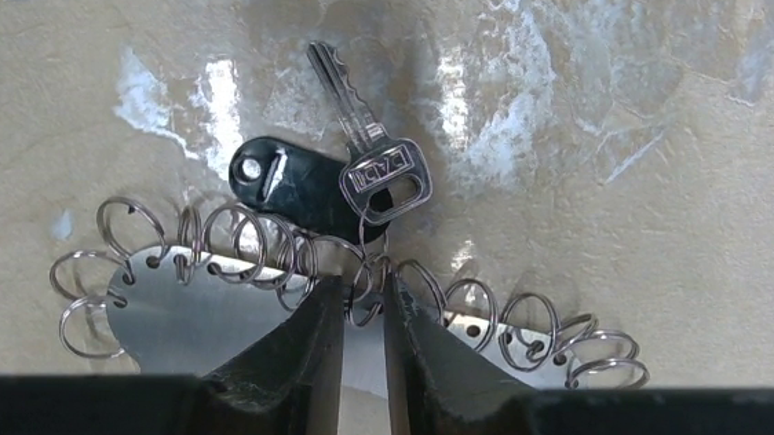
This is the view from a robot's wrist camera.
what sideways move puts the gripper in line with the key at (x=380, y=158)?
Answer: Right by 0.5 centimeters
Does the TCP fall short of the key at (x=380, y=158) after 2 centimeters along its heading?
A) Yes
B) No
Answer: A
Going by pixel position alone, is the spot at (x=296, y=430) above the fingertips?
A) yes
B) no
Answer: B
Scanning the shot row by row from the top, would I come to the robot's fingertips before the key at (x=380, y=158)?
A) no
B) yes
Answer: A
